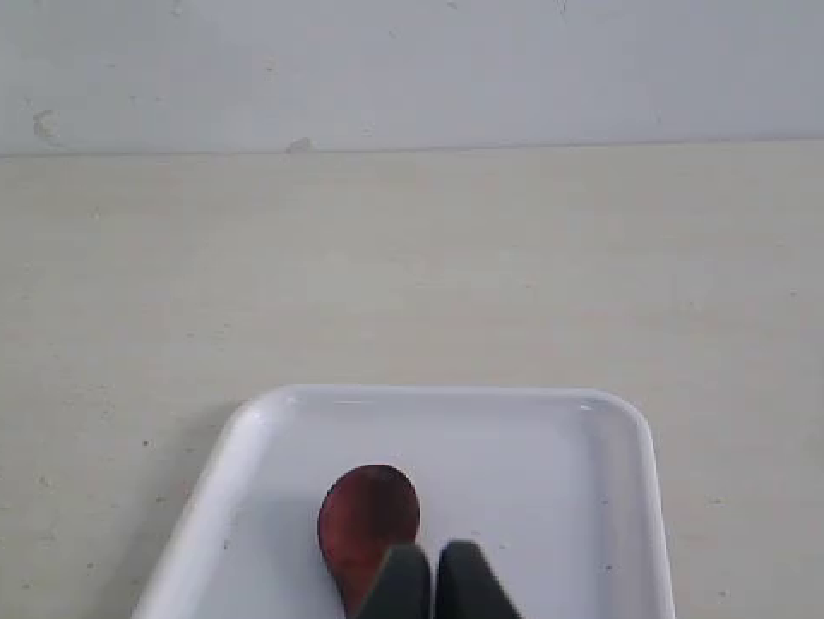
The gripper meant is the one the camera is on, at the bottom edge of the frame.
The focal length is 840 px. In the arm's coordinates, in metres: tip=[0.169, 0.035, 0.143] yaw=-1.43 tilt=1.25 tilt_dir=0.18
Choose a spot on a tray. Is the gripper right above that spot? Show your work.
Tray: at (579, 499)
Spot straight below the gripper: below the image
Gap right in the image ≈ 0.044 m
Gap up in the image ≈ 0.177 m
Image right, in the arm's axes = (cos(yaw), sin(yaw)) = (cos(-1.43), sin(-1.43)) = (0.140, -0.990)
Image up, in the arm's axes = (-sin(yaw), cos(yaw)) = (0.990, 0.140)
Move = gap right * image right + gap up * image up = 0.044 * (0.140, -0.990) + 0.177 * (0.990, 0.140) = (0.181, -0.019) m
Target = tip + move = (0.169, 0.035) + (0.181, -0.019) = (0.350, 0.016) m
Distance to move = sqrt(0.181^2 + (-0.019)^2) = 0.182 m
Lined up (within 0.02 m)? 0.182 >= 0.02, so no
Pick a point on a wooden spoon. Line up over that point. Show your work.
Wooden spoon: at (367, 520)
Spot straight below the gripper: below the image
Gap right in the image ≈ -0.044 m
Gap up in the image ≈ 0.154 m
Image right, in the arm's axes = (cos(yaw), sin(yaw)) = (cos(-1.43), sin(-1.43)) = (0.140, -0.990)
Image up, in the arm's axes = (-sin(yaw), cos(yaw)) = (0.990, 0.140)
Move = gap right * image right + gap up * image up = -0.044 * (0.140, -0.990) + 0.154 * (0.990, 0.140) = (0.146, 0.065) m
Target = tip + move = (0.169, 0.035) + (0.146, 0.065) = (0.315, 0.100) m
Distance to move = sqrt(0.146^2 + 0.065^2) = 0.160 m
Lined up already (within 0.02 m)? 0.160 >= 0.02, so no
